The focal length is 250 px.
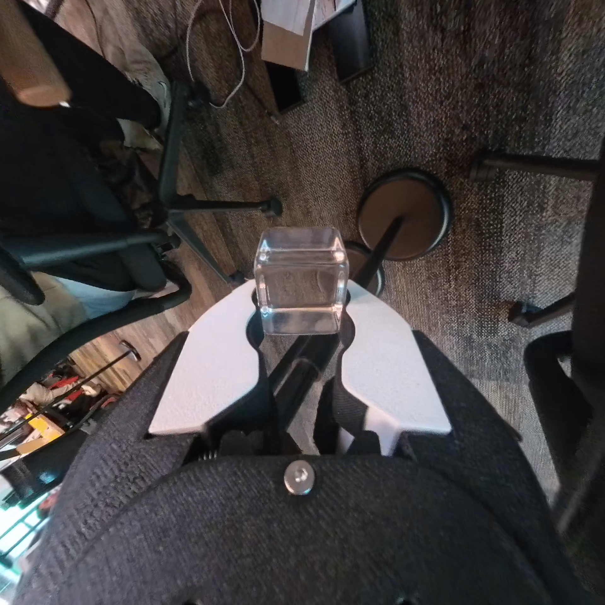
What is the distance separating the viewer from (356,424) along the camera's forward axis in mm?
71

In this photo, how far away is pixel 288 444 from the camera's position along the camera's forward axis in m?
0.209

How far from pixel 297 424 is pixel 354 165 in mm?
1372

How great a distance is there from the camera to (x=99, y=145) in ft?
2.636

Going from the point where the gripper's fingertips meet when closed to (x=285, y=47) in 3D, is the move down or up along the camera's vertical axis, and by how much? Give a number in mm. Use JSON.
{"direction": "up", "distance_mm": 589}

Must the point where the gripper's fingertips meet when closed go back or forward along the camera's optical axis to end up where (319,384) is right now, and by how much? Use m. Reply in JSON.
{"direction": "forward", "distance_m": 1.118}

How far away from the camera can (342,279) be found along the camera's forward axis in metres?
0.100

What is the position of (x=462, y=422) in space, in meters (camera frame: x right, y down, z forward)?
(0.040, 0.030, 0.063)

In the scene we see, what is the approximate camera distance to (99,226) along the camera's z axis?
0.550 m

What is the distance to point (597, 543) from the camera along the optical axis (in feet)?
0.346

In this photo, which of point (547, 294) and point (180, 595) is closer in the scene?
point (180, 595)

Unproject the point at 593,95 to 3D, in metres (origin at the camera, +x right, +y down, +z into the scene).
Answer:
(0.522, -0.371, 0.455)

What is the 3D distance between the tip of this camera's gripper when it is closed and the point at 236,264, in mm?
1009

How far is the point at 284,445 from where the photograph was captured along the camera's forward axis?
0.641 ft

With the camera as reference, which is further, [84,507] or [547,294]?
[547,294]

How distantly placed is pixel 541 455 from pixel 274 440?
119.0 centimetres

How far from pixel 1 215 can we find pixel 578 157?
1048 millimetres

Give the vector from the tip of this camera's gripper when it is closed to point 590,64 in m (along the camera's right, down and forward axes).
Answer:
(0.499, -0.403, 0.297)

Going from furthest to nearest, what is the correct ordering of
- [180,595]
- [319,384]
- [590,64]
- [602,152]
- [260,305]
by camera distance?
1. [319,384]
2. [590,64]
3. [602,152]
4. [260,305]
5. [180,595]

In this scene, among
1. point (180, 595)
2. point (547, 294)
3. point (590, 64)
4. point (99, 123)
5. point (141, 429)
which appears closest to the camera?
point (180, 595)

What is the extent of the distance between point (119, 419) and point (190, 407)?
0.055ft

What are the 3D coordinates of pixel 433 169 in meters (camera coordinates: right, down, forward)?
(0.319, -0.323, 0.617)

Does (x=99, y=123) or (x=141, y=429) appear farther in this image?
(x=99, y=123)

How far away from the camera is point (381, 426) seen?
0.064m

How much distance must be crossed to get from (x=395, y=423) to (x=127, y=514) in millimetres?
57

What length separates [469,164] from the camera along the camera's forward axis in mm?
583
